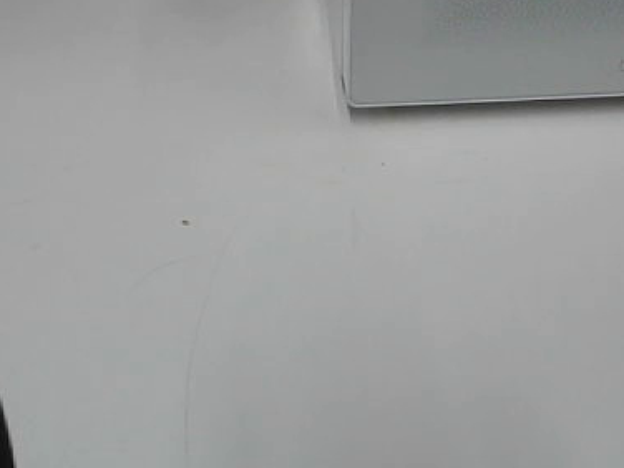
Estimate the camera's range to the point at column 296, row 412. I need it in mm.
407 mm
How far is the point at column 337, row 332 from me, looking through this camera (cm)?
43.8 cm
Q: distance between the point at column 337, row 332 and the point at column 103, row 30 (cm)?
32.7 cm
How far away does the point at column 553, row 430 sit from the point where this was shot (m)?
0.396 m
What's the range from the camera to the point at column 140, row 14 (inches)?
25.2 in
